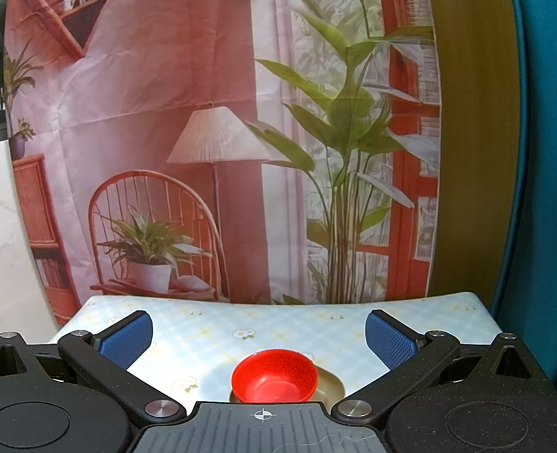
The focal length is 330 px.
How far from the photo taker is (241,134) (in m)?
0.675

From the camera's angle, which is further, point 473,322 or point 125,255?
point 125,255

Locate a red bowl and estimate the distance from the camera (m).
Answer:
[274,375], 0.465 m

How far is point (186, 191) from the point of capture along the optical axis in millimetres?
739

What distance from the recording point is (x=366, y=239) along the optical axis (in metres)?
0.713

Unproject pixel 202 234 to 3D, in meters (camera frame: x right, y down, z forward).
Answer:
(-0.181, 0.018, 0.772)

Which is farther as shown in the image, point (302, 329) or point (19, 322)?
point (19, 322)

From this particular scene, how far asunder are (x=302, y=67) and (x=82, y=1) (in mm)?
617

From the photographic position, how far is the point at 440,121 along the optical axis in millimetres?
603

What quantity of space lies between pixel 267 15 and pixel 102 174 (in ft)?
1.820

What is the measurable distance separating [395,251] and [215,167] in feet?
1.457

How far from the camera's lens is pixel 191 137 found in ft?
2.267

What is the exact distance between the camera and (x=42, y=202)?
81.5cm

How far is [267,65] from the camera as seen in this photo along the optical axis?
616 millimetres

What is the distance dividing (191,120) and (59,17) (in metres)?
0.534

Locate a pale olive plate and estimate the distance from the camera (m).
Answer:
(329,385), 0.438 m

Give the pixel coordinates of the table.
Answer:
(230, 323)

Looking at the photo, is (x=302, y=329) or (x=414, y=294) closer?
(x=302, y=329)

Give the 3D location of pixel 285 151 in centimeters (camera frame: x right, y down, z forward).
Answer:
(1.5, -15.7, 67.7)

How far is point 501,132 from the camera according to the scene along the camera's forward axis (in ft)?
1.964
